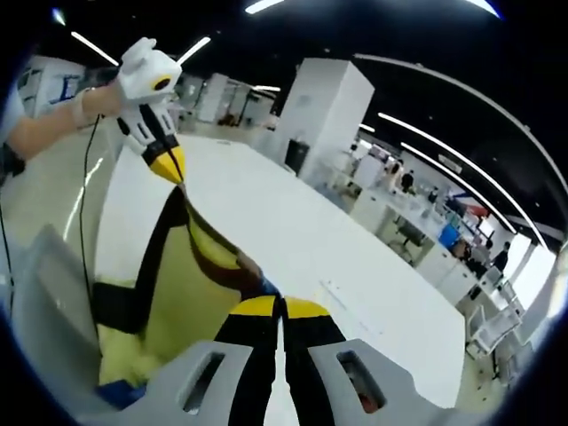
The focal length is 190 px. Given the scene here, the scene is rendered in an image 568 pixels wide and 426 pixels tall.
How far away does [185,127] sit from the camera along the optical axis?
528.6 centimetres

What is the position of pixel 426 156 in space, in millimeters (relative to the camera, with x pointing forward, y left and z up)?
(5498, -5732, 2223)

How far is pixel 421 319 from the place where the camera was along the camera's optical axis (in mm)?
469

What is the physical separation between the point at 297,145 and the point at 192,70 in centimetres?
615.9

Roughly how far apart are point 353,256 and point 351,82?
2.974m

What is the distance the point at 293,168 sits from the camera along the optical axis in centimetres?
272.3

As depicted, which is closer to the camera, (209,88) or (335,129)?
(335,129)

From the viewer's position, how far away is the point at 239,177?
3.282 ft

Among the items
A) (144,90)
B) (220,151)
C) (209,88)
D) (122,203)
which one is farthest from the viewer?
(209,88)

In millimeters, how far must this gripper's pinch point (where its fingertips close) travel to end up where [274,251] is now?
453

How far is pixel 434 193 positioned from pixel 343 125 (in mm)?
6169

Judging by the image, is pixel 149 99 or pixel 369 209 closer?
pixel 149 99

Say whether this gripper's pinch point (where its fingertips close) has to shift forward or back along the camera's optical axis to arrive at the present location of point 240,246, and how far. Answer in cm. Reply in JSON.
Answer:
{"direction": "forward", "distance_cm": 41.1}

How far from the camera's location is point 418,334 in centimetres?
40.6

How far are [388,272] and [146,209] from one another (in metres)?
0.958

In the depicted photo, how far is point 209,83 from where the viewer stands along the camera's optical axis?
5.621 m

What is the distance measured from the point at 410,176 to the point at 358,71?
4.375m

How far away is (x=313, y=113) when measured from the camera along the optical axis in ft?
8.799

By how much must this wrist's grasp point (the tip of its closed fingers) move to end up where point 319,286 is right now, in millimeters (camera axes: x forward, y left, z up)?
(378, -103, -155)

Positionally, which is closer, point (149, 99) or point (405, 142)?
point (149, 99)

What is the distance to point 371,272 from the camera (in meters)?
0.650

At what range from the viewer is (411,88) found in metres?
2.140

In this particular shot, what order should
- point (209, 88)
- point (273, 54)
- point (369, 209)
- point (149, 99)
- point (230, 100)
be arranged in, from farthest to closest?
point (230, 100), point (209, 88), point (273, 54), point (369, 209), point (149, 99)

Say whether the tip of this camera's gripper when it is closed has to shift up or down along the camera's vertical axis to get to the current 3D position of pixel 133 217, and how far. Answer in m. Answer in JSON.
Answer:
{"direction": "up", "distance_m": 0.041}

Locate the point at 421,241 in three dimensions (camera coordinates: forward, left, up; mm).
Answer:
(2382, -2260, -459)

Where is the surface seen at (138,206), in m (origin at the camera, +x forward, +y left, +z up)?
(0.495, 0.467, 0.023)

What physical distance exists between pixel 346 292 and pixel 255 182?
0.740 meters
